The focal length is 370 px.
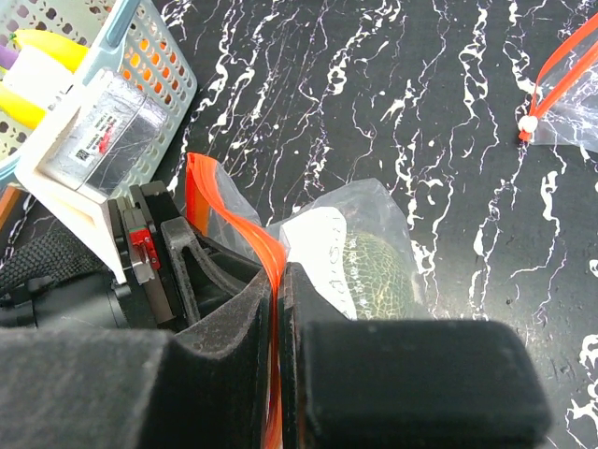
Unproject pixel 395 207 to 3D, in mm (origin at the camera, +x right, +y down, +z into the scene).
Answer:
(102, -22, 391)

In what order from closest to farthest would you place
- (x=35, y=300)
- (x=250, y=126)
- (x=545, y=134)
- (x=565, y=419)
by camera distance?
(x=35, y=300) < (x=565, y=419) < (x=545, y=134) < (x=250, y=126)

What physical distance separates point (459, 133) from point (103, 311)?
38.4 cm

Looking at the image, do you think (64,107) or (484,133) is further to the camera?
(484,133)

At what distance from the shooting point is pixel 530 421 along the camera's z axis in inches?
1.27

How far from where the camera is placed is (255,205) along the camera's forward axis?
0.437m

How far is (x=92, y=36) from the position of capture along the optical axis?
0.496m

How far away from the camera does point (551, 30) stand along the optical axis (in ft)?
1.356

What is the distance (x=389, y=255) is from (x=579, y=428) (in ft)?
0.678

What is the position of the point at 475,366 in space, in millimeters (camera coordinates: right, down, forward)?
(16, 13, 34)

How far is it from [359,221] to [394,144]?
0.108 m

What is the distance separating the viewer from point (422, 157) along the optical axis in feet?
1.326

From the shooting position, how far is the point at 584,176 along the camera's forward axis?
35.6cm

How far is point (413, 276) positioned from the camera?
0.367 meters

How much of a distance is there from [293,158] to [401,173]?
128 mm

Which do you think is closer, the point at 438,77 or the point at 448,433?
the point at 448,433

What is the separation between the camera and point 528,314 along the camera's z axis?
33.1cm
